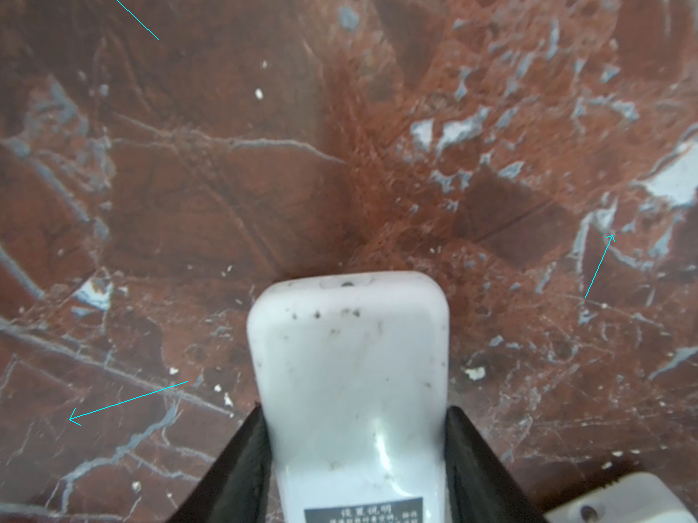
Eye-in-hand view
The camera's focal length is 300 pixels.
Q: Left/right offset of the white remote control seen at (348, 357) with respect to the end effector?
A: About 3 millimeters left, I think.
